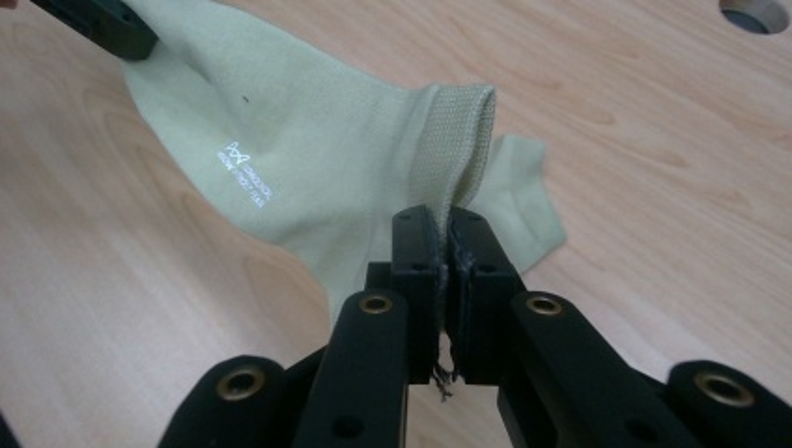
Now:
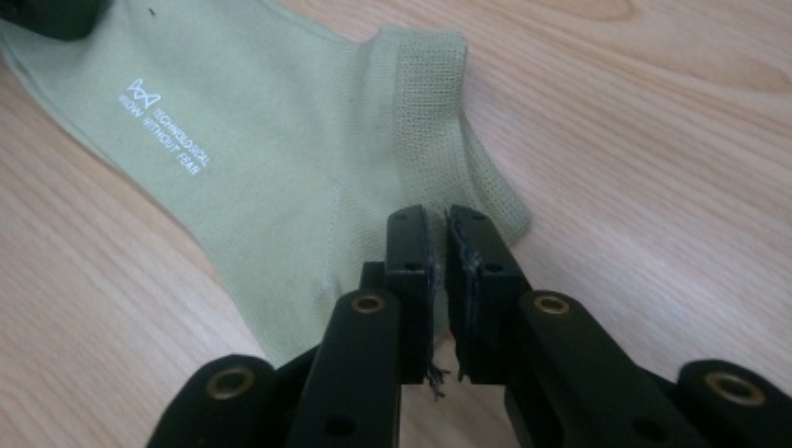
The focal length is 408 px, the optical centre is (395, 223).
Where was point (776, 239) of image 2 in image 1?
[676, 231]
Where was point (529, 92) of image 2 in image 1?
[561, 151]
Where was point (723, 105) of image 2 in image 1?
[654, 168]
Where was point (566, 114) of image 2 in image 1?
[579, 163]
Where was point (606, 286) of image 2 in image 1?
[597, 243]
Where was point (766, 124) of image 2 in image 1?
[673, 179]
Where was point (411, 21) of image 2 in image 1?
[501, 109]
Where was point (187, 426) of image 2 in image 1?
on the gripper
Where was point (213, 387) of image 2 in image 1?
on the gripper
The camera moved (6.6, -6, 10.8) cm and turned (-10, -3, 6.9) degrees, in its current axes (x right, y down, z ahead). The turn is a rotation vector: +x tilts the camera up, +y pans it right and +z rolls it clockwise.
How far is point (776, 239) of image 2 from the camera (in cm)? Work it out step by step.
Same point in image 1: (676, 231)
Lens distortion: small
Without the rotation = (676, 231) rotated by (10, 3, -6.9) degrees = (709, 121)
Shift in y = 121 - 239 = -118 px
Pixels from centre = 121 - 223 = -102 px
Depth = (focal length * move down - pixels from centre * move ahead) / shift = (408 * (-6) - (-102) * 10.8) / (-118) = (-2448 - (-1101.6)) / (-118) = -1346.4 / (-118) = 11.4 cm
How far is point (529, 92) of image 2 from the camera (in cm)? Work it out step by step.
Same point in image 1: (561, 151)
Lens distortion: small
Without the rotation = (561, 151) rotated by (10, 3, -6.9) degrees = (581, 49)
Shift in x = 581 - 529 = 52 px
Pixels from centre = 581 - 395 = 186 px
Depth = (focal length * move right - pixels from centre * move ahead) / shift = (408 * 6.6 - 186 * 10.8) / 52 = (2692.8 - 2008.8) / 52 = 684 / 52 = 13.2 cm
